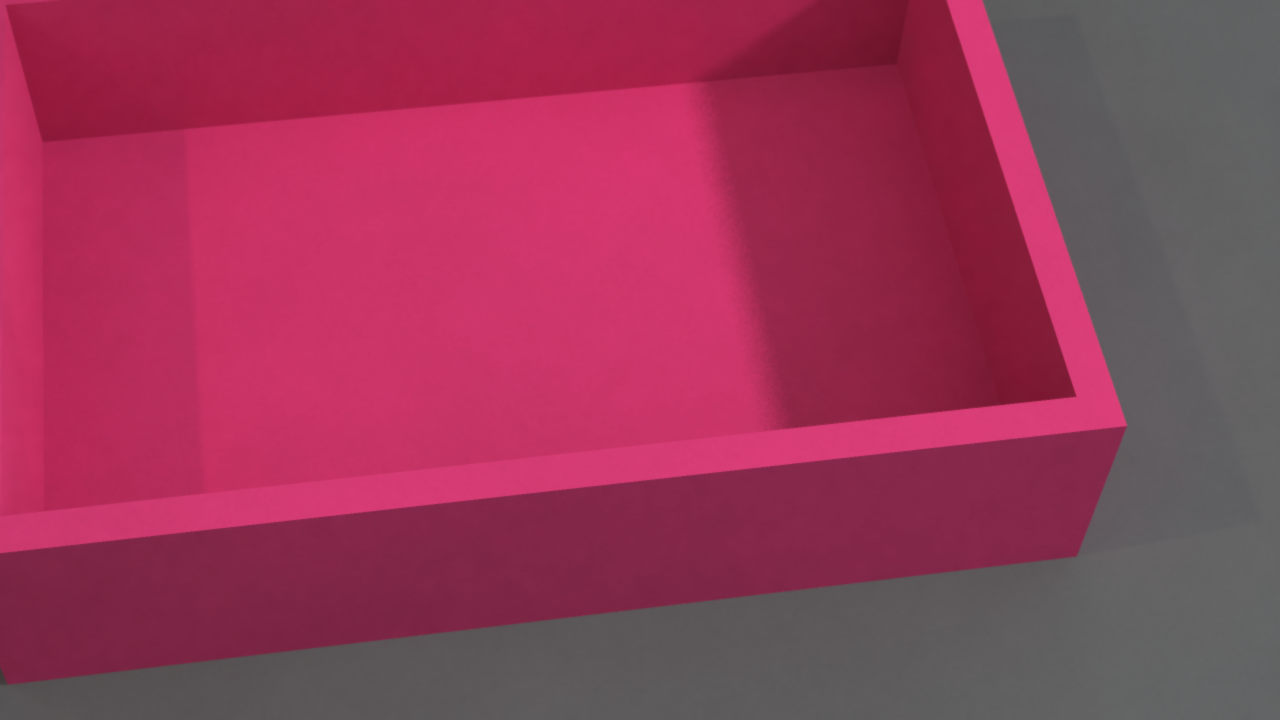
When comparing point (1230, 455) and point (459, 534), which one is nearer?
point (459, 534)

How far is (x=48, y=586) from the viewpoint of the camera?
0.958ft

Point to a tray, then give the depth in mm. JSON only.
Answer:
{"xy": [515, 311], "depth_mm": 349}

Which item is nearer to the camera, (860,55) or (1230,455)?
(1230,455)

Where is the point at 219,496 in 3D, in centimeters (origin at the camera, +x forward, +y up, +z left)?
(29.0, -1.8, 5.5)

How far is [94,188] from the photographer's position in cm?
36.0

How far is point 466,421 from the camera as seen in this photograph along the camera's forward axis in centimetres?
33.6

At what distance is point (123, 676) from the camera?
0.313 metres

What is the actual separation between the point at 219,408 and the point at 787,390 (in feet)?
0.282

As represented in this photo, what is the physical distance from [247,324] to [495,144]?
0.174ft

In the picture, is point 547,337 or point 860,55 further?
point 860,55

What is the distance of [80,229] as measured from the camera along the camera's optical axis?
1.164 feet

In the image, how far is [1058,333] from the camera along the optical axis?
311mm

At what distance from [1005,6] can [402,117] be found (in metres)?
0.109

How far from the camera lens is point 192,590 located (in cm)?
29.9

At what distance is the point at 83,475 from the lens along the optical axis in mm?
328

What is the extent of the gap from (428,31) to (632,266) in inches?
1.98

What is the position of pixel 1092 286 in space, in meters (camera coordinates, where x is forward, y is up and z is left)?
(0.360, 0.012, -0.073)
